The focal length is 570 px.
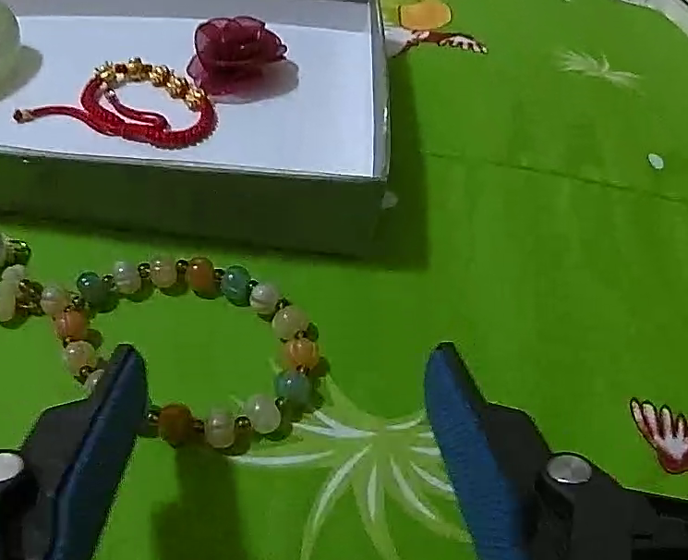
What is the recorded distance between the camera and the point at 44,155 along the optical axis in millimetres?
153

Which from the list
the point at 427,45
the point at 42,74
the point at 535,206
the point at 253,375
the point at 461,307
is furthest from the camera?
the point at 427,45

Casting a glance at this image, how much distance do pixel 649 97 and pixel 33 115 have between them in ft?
1.104

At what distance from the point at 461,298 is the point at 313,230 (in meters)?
0.052

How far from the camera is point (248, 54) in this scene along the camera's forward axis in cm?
22.8

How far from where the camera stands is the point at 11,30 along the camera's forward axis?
0.222 meters

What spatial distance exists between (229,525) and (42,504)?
0.215 ft

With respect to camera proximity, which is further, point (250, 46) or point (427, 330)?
point (250, 46)

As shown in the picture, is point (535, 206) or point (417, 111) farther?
point (417, 111)

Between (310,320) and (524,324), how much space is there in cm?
6.8

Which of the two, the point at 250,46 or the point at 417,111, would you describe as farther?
the point at 417,111

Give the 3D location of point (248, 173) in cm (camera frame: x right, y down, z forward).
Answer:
(-2.7, -3.0, 15.8)

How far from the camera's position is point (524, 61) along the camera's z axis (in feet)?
0.998

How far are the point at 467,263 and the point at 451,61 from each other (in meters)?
0.149

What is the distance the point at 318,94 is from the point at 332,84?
0.012 metres

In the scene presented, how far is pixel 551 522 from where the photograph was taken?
0.073 metres

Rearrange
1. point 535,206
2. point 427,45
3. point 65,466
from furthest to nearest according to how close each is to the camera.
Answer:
1. point 427,45
2. point 535,206
3. point 65,466

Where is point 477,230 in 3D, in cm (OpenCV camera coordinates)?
(4.9, -1.7, 20.2)

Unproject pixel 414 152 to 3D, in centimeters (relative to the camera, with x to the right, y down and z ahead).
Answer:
(2.9, -5.2, 22.9)

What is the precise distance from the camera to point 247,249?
0.181 meters

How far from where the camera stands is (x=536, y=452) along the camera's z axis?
0.283ft

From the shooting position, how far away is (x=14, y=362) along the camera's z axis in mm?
142

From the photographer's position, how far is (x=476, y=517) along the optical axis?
0.088 m
